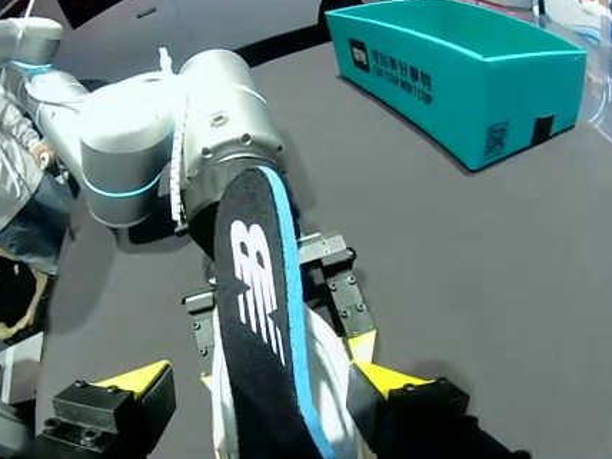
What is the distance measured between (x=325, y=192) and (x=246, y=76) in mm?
158

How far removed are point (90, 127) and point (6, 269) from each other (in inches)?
69.45

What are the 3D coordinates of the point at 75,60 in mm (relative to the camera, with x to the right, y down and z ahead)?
(-1721, -1410, 1593)

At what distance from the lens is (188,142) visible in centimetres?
25.3

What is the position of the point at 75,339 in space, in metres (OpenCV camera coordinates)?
(-0.287, 0.135, 0.281)

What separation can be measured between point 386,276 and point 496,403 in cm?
14.8

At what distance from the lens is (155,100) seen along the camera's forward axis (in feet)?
0.845

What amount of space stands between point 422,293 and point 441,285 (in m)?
0.019

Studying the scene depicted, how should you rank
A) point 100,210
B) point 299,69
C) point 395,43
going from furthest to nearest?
point 299,69, point 395,43, point 100,210

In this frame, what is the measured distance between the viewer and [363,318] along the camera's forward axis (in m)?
0.193

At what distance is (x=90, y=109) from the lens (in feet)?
0.750

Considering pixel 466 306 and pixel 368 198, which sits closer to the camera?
pixel 466 306

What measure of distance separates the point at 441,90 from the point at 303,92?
1.017 ft

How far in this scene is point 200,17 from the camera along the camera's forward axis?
180.7 centimetres

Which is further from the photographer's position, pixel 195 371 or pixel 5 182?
pixel 5 182

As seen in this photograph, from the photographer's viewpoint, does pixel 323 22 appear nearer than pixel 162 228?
No

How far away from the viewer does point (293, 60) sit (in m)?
0.702

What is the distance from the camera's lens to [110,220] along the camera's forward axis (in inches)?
12.31

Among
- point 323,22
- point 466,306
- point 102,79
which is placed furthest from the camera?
point 323,22

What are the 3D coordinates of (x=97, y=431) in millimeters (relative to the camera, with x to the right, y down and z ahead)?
(-52, 51, 51)

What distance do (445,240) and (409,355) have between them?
116mm

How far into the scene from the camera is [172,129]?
273mm

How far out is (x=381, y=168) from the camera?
35.5 centimetres
